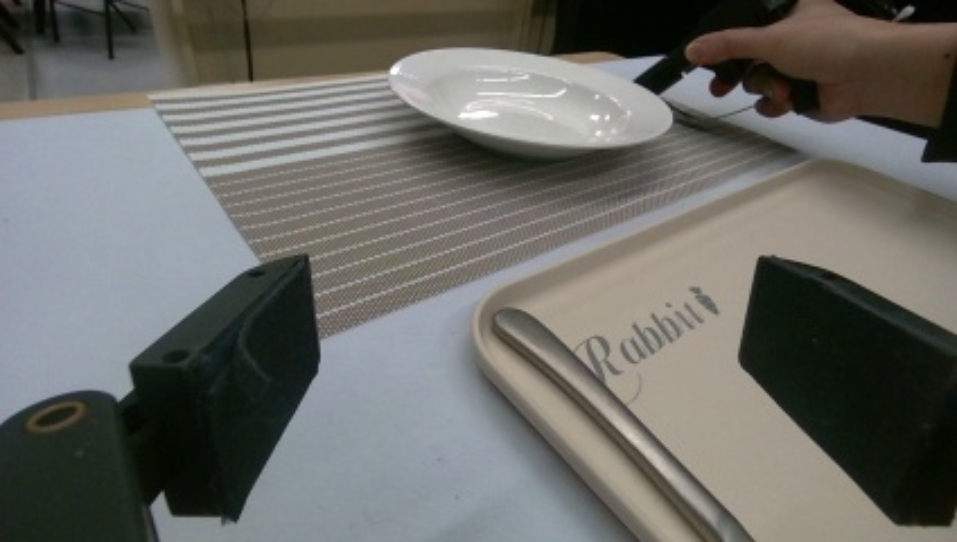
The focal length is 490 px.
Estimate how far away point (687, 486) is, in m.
0.15
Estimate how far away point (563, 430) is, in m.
0.16
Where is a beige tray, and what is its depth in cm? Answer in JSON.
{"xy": [831, 217], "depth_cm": 32.9}
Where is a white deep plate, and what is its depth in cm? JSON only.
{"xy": [536, 107], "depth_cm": 42.2}
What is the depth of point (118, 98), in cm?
37.4
